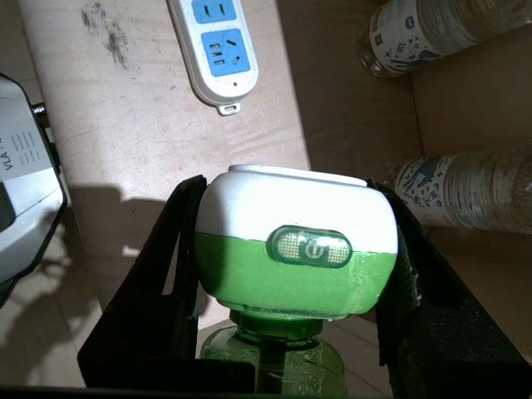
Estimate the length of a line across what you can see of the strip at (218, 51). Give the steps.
Actual size: about 5.6 cm
Edge pixels: (184, 61), (251, 43)
Size in pixels = sqrt((251 - 184)^2 + (61 - 43)^2) = 69 px
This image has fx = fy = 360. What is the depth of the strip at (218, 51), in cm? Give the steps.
Distance = focal length * actual size / size in pixels = 360 * 5.6 / 69 = 29.2 cm
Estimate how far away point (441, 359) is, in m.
0.060
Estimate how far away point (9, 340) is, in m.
0.888
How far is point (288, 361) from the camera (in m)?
0.079
